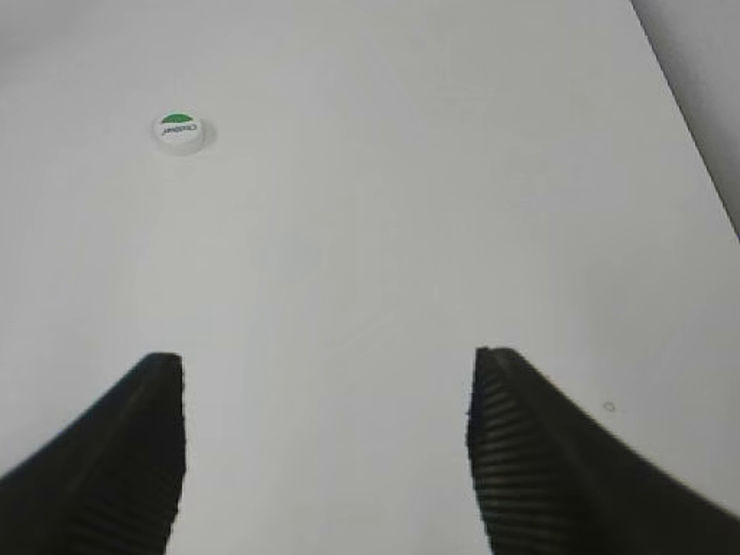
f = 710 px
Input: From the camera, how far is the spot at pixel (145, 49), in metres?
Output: around 0.56 m
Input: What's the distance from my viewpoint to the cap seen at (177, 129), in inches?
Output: around 19 in
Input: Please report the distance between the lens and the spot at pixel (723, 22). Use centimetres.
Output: around 54 cm
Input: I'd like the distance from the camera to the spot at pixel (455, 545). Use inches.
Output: around 14 in
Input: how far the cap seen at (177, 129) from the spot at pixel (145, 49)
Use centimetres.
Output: around 12 cm
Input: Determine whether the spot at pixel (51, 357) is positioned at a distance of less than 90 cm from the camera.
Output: yep
